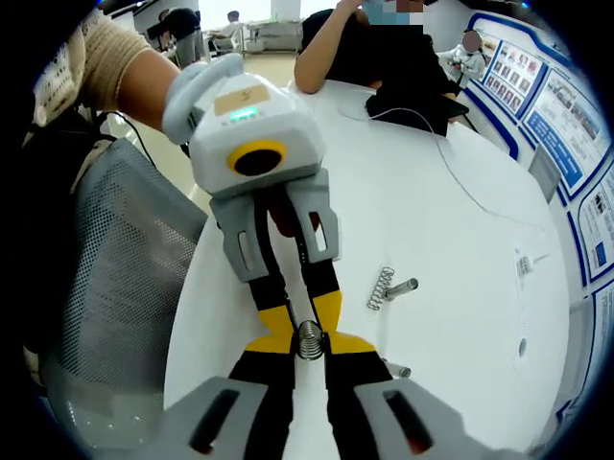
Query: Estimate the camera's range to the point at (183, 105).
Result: Around 3 in.
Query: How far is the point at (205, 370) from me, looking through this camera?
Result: Around 7 in.
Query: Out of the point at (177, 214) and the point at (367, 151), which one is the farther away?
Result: The point at (367, 151).
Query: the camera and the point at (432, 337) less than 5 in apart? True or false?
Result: False.
